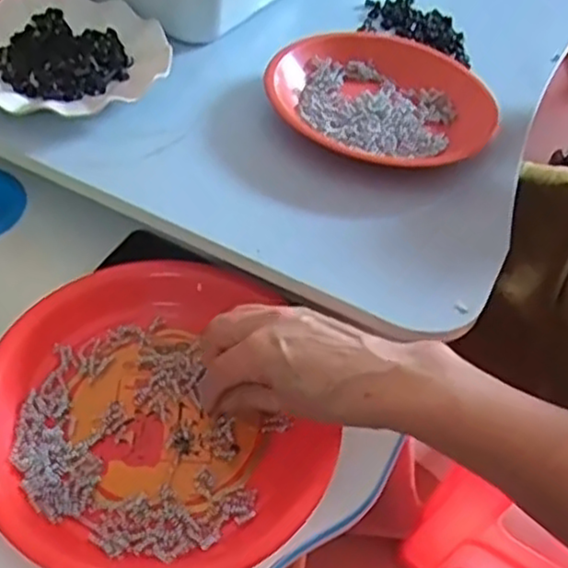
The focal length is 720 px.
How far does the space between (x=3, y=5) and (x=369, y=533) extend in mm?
856

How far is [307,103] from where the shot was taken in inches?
25.27

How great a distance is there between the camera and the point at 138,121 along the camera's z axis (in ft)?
1.903

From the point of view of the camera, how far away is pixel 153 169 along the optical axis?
0.554 m

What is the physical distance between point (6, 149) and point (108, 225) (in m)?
0.096

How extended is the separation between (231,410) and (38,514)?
133mm

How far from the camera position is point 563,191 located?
2.735ft

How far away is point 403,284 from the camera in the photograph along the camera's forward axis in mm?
497

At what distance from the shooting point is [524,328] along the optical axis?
71.9cm

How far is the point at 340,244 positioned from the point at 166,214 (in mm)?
127

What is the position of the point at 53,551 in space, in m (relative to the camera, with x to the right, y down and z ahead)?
(-0.131, 0.153, 0.401)

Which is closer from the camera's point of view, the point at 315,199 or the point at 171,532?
the point at 171,532

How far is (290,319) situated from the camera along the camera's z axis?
1.376 feet

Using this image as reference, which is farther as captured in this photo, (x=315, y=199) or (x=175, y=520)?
(x=315, y=199)

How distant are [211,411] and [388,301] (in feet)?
0.457

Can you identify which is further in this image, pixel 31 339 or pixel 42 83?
pixel 42 83

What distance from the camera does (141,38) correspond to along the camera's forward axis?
666mm

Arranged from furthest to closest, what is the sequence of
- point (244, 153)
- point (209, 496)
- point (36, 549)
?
1. point (244, 153)
2. point (209, 496)
3. point (36, 549)

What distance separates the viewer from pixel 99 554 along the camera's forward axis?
1.334 ft

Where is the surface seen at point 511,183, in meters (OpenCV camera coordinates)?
(0.181, -0.080, 0.581)

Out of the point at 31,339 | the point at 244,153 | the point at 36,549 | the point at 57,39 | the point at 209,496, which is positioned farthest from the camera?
the point at 57,39

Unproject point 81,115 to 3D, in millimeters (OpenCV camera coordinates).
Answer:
(-160, -132, 567)

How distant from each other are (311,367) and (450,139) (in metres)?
0.306
